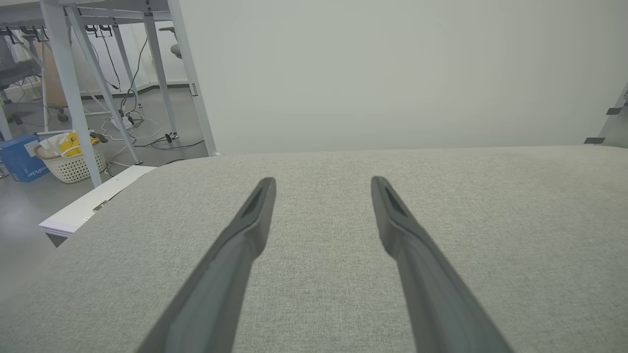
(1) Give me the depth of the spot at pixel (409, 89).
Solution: 0.638 m.
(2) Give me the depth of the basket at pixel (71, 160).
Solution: 1.079 m.
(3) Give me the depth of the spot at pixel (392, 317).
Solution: 0.199 m.
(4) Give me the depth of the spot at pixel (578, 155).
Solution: 0.440 m.
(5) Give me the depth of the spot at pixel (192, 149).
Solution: 1.416 m.
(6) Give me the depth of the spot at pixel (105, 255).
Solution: 0.273 m.
